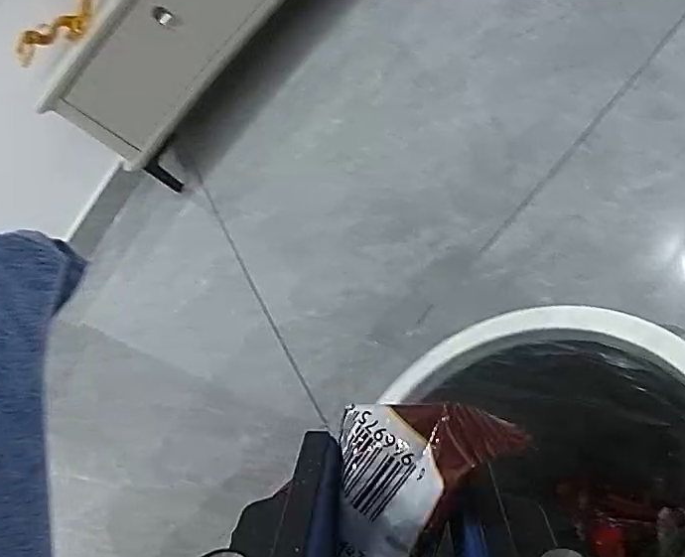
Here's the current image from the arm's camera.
Q1. Report the point-to-point distance between point x=111, y=214 and point x=21, y=253. I need it in inches. Reply in plain English.
A1. Roughly 52.3 inches in a straight line.

Q2. Report the point-to-point distance between point x=226, y=344 and point x=91, y=490. I need it in inches. Reply in plain English.
A2. Roughly 18.4 inches in a straight line.

Q3. Report the point-to-point distance between point x=44, y=107 and point x=413, y=503. I need it in inches. Reply in plain English.
A3. Roughly 53.9 inches in a straight line.

Q4. Which one is more distant from the lens: point x=605, y=451 or point x=111, y=214? Reply in plain English.
A4. Point x=111, y=214.

